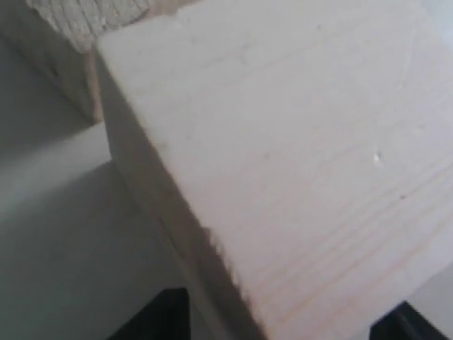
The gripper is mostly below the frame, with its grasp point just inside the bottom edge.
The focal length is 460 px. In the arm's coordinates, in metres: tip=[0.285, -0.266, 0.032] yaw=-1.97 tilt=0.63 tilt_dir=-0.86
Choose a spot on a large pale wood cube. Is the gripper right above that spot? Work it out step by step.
Large pale wood cube: at (314, 157)
Where the gripper would land: (286, 324)
Offset right in the picture ≈ -0.005 m (measured in the arm's xy plane; from this camera angle, the point appears right of the landing spot)
Offset up in the picture ≈ 0.036 m
Picture right, in the arm's axes = (cos(yaw), sin(yaw)) = (cos(-1.97), sin(-1.97)) = (-0.389, -0.921)
Picture up, in the arm's axes = (-sin(yaw), cos(yaw)) = (0.921, -0.389)
Move = offset right × picture right + offset up × picture up = -0.005 × (-0.389, -0.921) + 0.036 × (0.921, -0.389) = (0.035, -0.009) m
New position = tip + move = (0.285, -0.266) + (0.035, -0.009) = (0.320, -0.275) m
Length of the move = √(0.035² + (-0.009)²) = 0.036 m
Lined up (within 0.02 m)? 0.036 ≥ 0.02, so no
